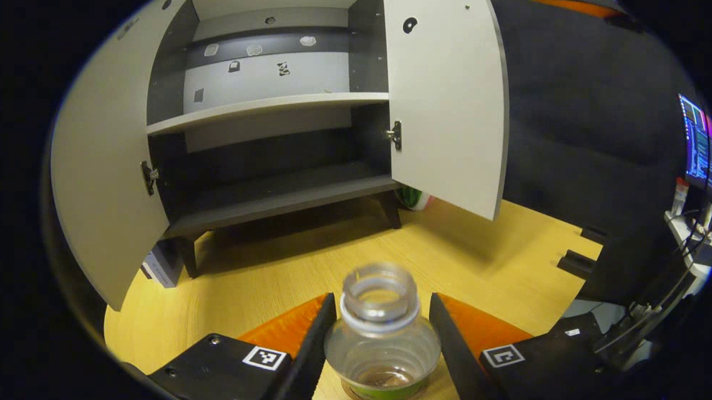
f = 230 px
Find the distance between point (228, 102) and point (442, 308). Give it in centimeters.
65.9
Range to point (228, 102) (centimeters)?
49.4
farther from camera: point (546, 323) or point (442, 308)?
point (546, 323)
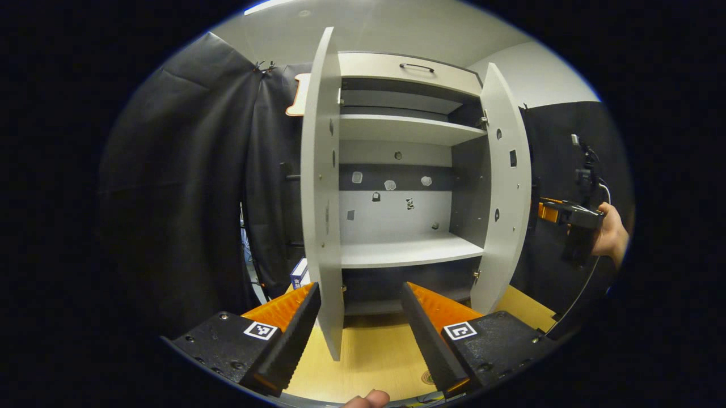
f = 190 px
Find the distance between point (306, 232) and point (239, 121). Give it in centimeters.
76.9
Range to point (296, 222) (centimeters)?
81.4
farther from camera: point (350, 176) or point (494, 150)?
point (350, 176)
